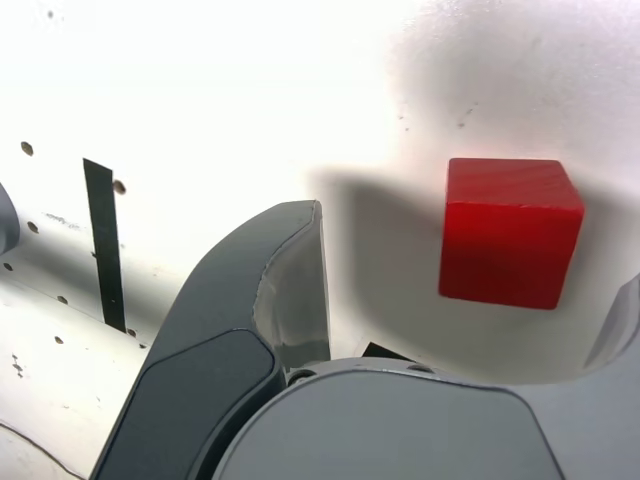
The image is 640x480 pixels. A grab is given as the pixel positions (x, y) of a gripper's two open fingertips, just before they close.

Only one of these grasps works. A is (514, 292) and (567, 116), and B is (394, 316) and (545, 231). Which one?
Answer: A

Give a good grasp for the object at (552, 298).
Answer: [[414, 207], [591, 222]]

